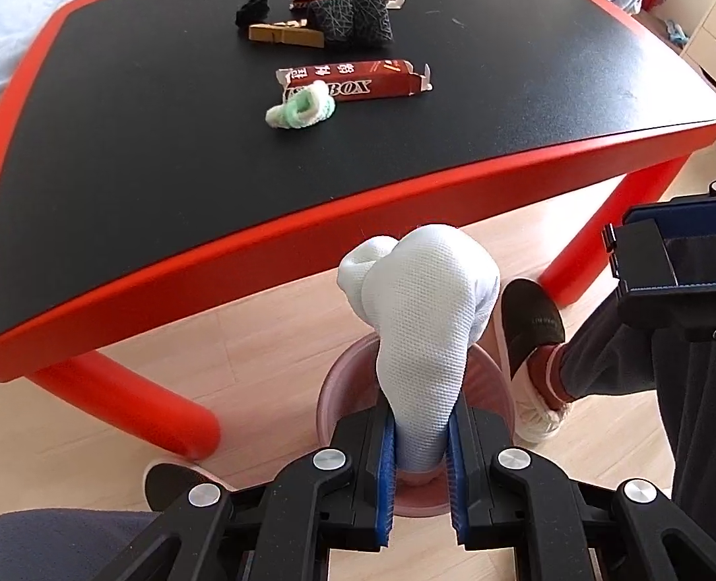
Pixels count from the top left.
> Depth estimate for point 439,527, please.
(a) 3 inches
(b) 21 inches
(c) 5 inches
(d) 10 inches
b
> Depth estimate for point 529,456, please. [inches] Round it.
3 inches
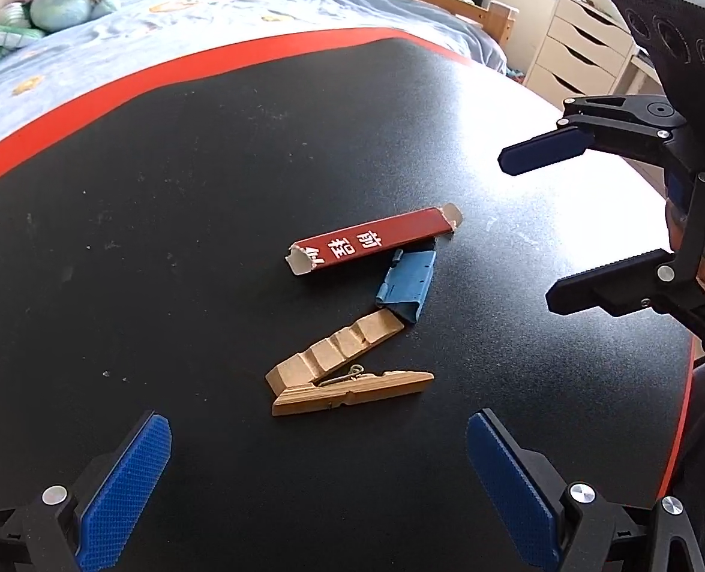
> Depth estimate for point 137,321, please.
(a) 12 inches
(b) 5 inches
(c) 8 inches
(d) 19 inches
b
> Depth estimate for point 556,318, please.
(a) 13 inches
(b) 7 inches
b
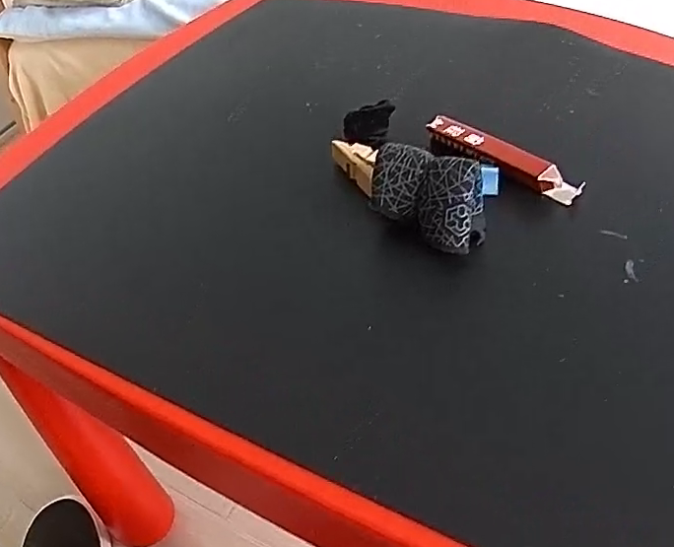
> Depth estimate for point 596,40, please.
(a) 47 inches
(b) 18 inches
(c) 29 inches
b
> Depth estimate for point 440,443, please.
(a) 18 inches
(b) 8 inches
(c) 12 inches
(d) 27 inches
b
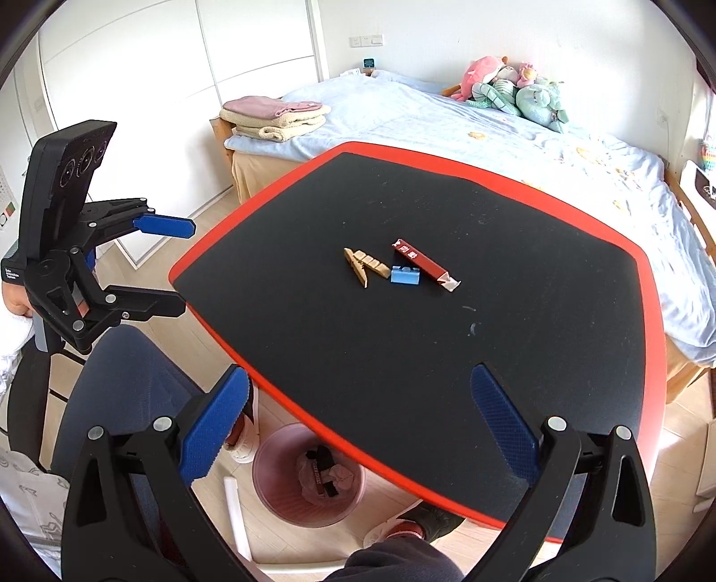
> Depth estimate for point 262,303, please.
(a) 24 inches
(b) 12 inches
b
> Depth estimate for point 330,453, please.
(a) 68 inches
(b) 13 inches
(c) 22 inches
(d) 39 inches
c
